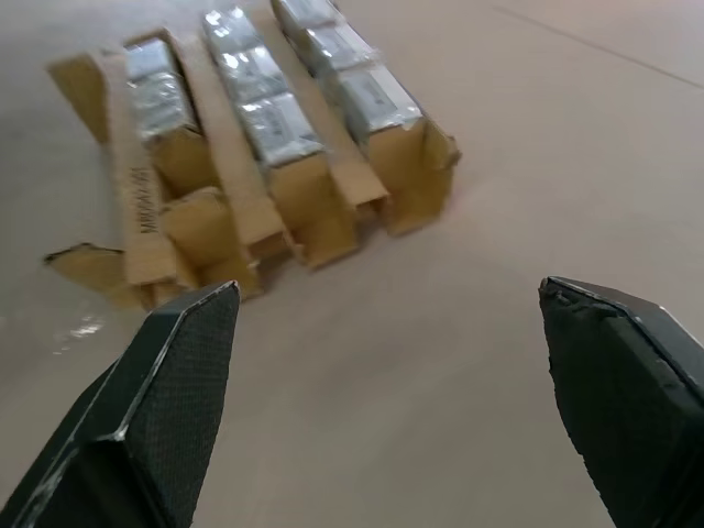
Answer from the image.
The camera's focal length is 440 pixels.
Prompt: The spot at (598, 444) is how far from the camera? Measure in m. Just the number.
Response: 0.075

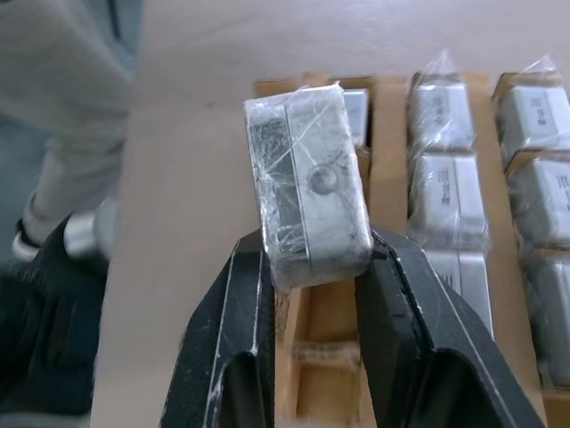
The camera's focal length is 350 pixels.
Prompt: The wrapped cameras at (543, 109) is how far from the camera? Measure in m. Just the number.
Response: 0.154

